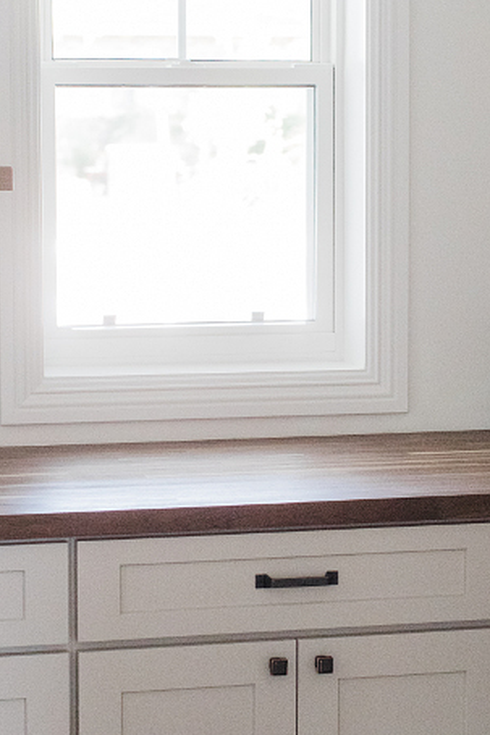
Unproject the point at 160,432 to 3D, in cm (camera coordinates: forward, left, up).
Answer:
(303, 16, -12)

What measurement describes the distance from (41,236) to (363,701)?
1.03 meters

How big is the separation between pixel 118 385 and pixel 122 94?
0.55m

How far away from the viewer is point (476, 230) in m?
3.10

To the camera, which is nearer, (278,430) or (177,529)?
(177,529)

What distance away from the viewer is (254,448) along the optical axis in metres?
2.97

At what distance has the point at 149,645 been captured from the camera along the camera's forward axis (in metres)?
2.54

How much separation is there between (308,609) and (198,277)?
32.4 inches

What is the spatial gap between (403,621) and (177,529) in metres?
0.41

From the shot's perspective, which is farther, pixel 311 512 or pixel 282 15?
pixel 282 15

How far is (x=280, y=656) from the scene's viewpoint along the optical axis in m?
2.57

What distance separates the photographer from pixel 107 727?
2538mm

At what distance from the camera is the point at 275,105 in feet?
10.3

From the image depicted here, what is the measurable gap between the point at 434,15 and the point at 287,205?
0.46m

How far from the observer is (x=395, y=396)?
3095 mm

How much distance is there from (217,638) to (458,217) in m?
0.99

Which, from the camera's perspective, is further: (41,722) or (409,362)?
(409,362)

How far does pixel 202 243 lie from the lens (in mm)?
3147

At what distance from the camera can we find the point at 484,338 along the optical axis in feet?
10.2

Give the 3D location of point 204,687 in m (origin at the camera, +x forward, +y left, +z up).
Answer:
(2.56, 0.06, -0.50)

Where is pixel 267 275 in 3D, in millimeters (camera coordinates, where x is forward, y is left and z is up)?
(3177, -44, 180)
